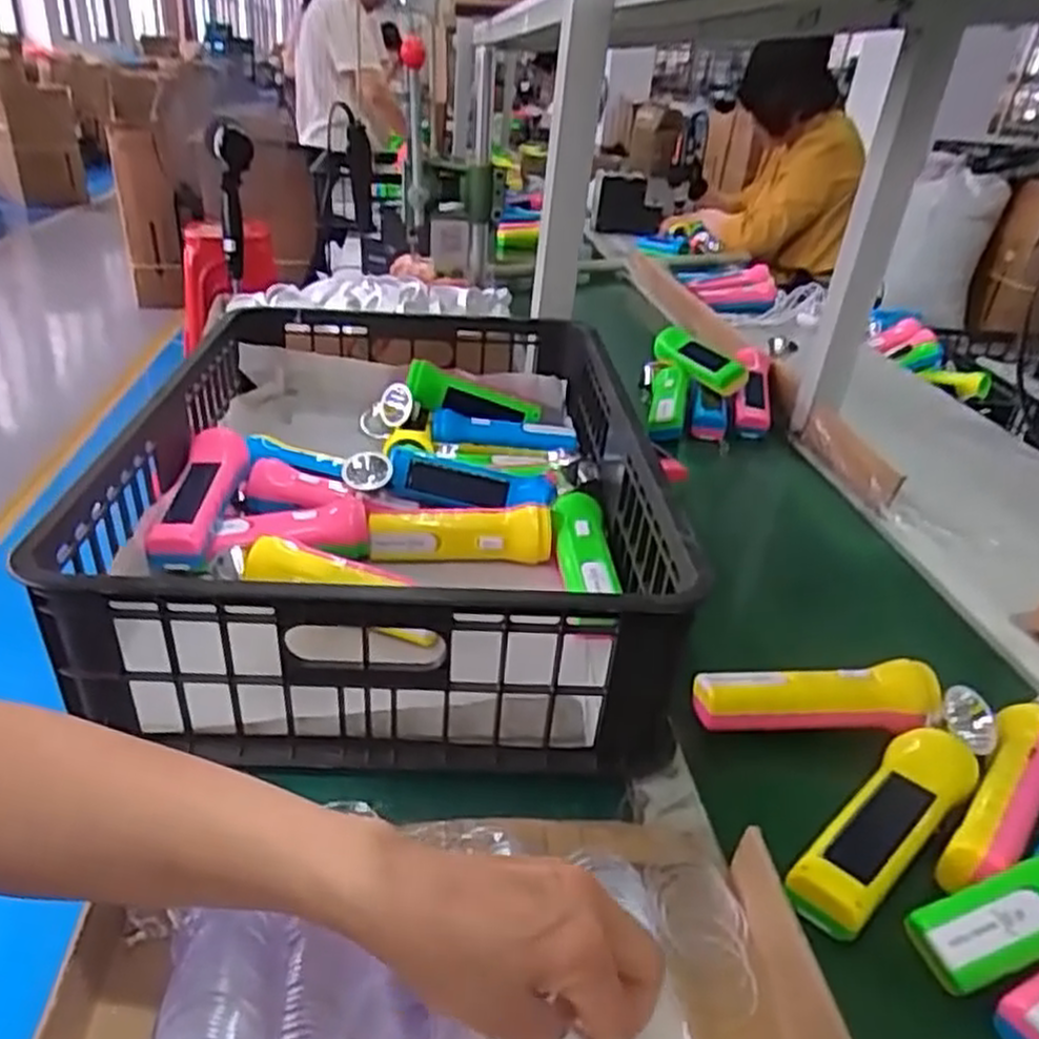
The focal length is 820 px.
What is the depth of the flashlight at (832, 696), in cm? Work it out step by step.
Edge pixels: (693, 711), (942, 692)
True size ≈ 17.5 cm
Size in pixels = √((942 − 693)² + (711 − 692)²) = 250 px
Depth = focal length × true size ÷ size in pixels = 820 × 17.5 ÷ 250 = 57.4 cm
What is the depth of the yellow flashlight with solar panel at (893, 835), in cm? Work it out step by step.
Edge pixels: (956, 737), (809, 922)
True size ≈ 13.9 cm
Size in pixels = √((956 − 809)² + (922 − 737)²) = 236 px
Depth = focal length × true size ÷ size in pixels = 820 × 13.9 ÷ 236 = 48.3 cm
